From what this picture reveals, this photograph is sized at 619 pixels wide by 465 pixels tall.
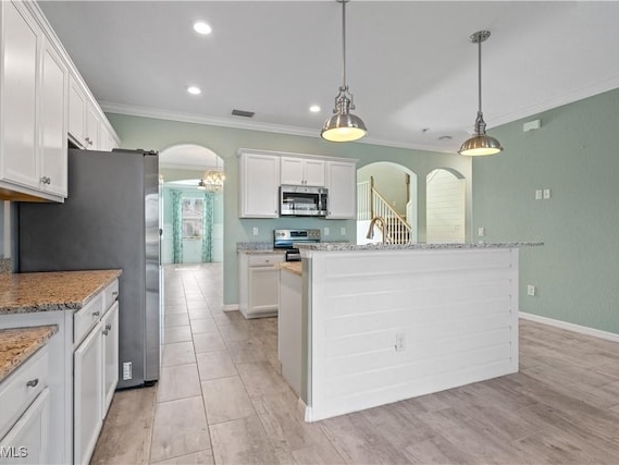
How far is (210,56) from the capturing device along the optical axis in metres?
2.96

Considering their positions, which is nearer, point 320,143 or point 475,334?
point 475,334

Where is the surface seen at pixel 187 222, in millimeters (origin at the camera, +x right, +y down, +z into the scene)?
(-4153, -332, 10612)

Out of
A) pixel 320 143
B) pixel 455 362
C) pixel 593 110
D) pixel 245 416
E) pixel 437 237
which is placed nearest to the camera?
pixel 245 416

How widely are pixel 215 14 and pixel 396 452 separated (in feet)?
10.4

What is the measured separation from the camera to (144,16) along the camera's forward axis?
2.41 m

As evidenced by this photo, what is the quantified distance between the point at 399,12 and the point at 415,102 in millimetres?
1917

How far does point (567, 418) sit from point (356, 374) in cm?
137

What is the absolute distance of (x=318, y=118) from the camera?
463 centimetres

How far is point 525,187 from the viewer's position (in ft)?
14.5

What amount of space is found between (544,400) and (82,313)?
2977mm

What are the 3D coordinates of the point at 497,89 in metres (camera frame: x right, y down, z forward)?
(2.21, -1.68, 3.79)

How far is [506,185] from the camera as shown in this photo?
467 cm

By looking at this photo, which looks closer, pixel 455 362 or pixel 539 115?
pixel 455 362

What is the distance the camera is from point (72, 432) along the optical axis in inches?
52.1

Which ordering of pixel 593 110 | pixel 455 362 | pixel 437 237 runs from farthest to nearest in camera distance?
pixel 437 237 → pixel 593 110 → pixel 455 362

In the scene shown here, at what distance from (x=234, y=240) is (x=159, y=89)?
217 centimetres

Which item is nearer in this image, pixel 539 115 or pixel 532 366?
pixel 532 366

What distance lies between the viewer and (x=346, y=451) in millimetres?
1740

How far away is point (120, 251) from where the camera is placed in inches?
89.6

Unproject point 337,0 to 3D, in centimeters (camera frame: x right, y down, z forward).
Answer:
(20, -164, 225)

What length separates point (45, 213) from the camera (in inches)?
83.5

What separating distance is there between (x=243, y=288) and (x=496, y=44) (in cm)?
393
